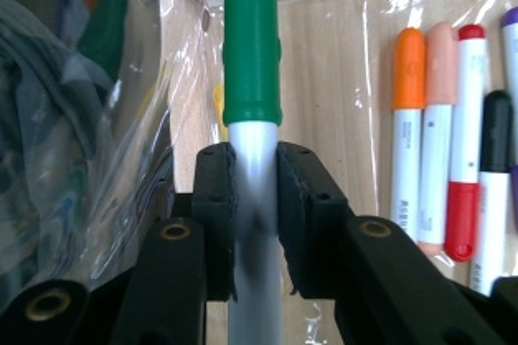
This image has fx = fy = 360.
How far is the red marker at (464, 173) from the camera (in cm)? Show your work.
Physical size: about 13.5 cm
Edges: (459, 261), (475, 26)
Size in pixels = sqrt((475 - 459)^2 + (261 - 26)^2) = 236 px
Depth = focal length * physical size / size in pixels = 360 * 13.5 / 236 = 20.6 cm
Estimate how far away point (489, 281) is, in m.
0.206
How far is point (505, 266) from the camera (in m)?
0.216
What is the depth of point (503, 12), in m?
0.210
